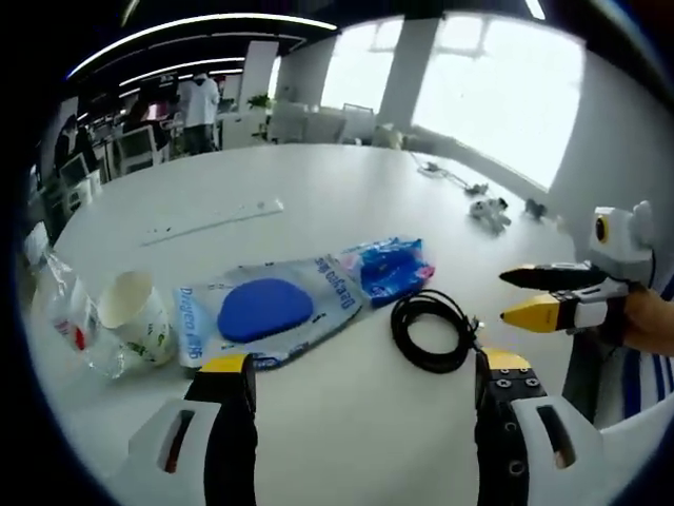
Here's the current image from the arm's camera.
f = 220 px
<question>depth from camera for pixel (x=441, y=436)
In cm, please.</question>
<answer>15.5 centimetres</answer>
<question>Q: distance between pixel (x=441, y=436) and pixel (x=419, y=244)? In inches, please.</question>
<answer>10.7 inches</answer>
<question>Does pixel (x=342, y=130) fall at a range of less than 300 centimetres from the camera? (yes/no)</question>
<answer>yes</answer>
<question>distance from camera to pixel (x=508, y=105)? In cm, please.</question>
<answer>135.8 centimetres</answer>
